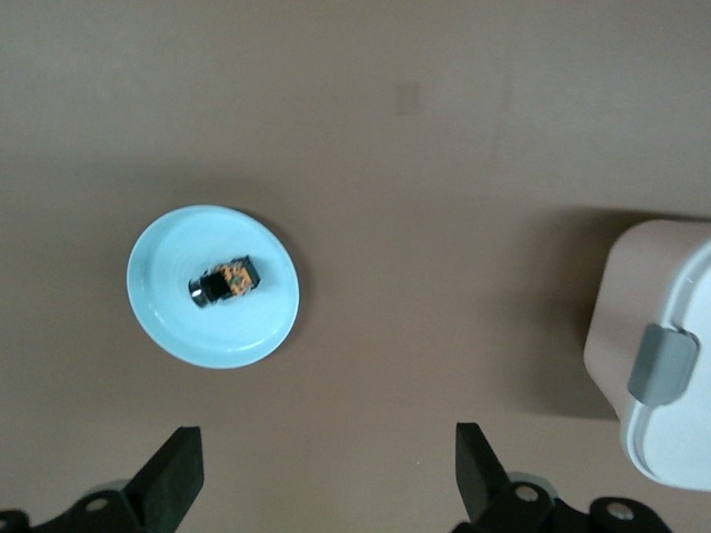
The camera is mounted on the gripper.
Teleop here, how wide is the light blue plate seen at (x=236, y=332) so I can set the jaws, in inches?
Roughly 7.4in
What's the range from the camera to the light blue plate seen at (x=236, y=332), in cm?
Roughly 49.7cm
